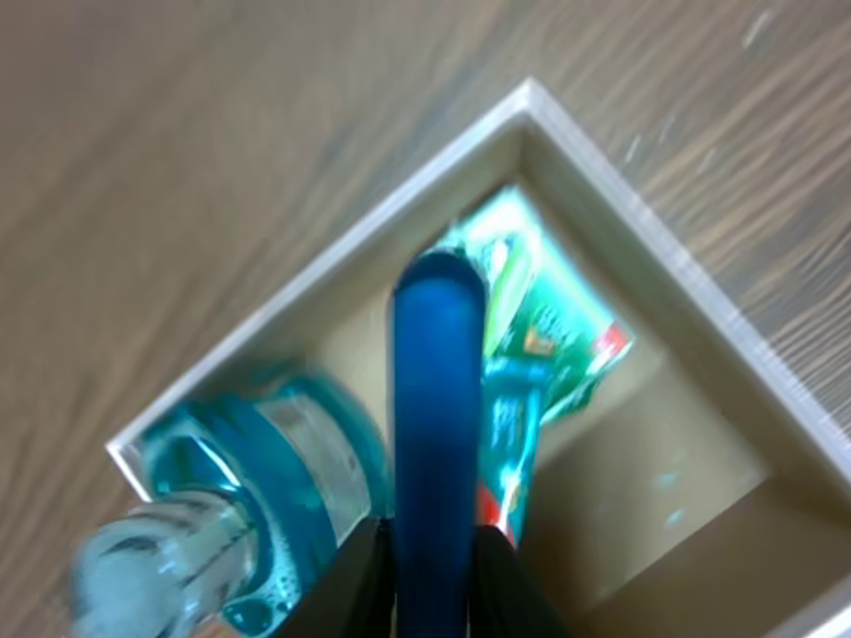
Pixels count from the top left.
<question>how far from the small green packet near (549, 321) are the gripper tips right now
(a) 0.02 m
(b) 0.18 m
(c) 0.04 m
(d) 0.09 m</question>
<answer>(b) 0.18 m</answer>
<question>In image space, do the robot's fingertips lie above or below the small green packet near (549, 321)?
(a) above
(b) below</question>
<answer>(b) below</answer>
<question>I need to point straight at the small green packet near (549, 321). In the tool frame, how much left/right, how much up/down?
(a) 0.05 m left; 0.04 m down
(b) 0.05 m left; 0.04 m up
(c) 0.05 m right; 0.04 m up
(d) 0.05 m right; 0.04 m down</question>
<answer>(d) 0.05 m right; 0.04 m down</answer>
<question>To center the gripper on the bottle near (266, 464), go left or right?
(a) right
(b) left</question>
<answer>(b) left</answer>
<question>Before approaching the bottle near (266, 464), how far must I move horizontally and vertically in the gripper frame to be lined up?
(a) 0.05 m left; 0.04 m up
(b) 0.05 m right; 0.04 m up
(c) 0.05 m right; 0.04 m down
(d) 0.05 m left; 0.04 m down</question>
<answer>(d) 0.05 m left; 0.04 m down</answer>
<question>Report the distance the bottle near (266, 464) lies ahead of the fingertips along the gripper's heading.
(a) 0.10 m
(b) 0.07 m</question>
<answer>(b) 0.07 m</answer>
